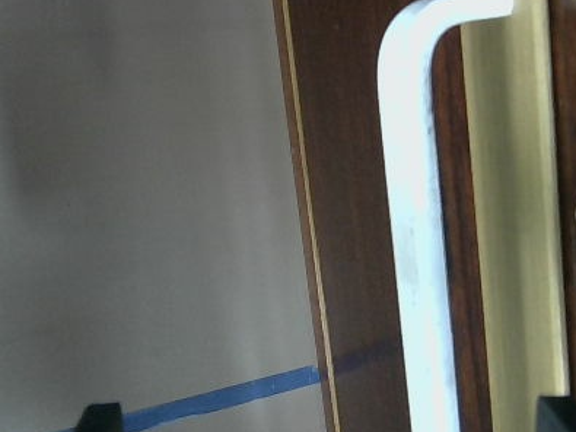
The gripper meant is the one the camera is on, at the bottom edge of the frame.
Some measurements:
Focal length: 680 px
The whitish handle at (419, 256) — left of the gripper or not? no
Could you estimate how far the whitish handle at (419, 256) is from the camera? 16 cm
